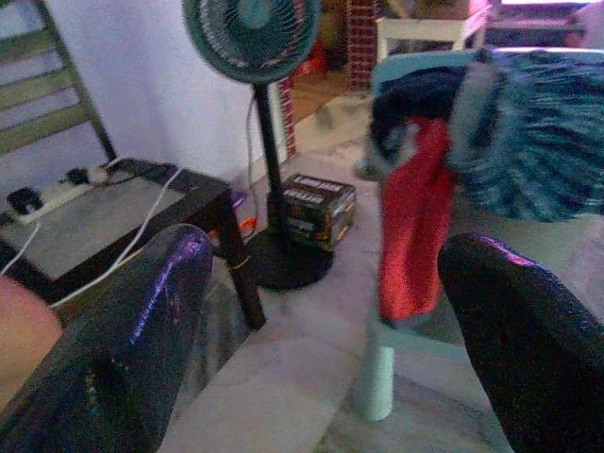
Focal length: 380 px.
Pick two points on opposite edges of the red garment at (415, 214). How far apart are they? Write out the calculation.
Actual size ≈ 24.8 cm
Endpoints: (402, 317), (427, 119)
Size in the image = √((427 − 402)² + (317 − 119)²) = 200 px
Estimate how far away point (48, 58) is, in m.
0.85
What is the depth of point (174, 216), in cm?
70.4
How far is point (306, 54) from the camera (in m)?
0.77
